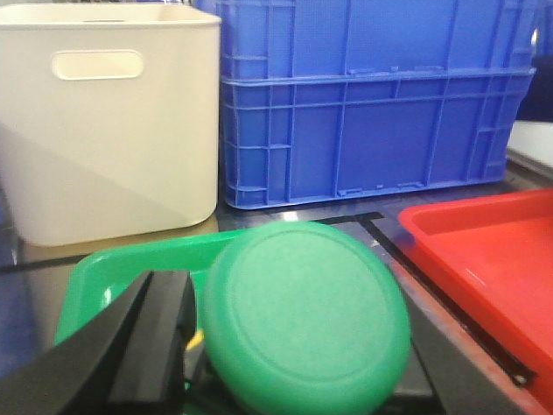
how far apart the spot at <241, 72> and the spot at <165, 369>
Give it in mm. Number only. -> 428
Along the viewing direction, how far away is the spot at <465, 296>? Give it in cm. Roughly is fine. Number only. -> 41
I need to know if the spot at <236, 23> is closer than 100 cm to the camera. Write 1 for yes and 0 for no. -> 1
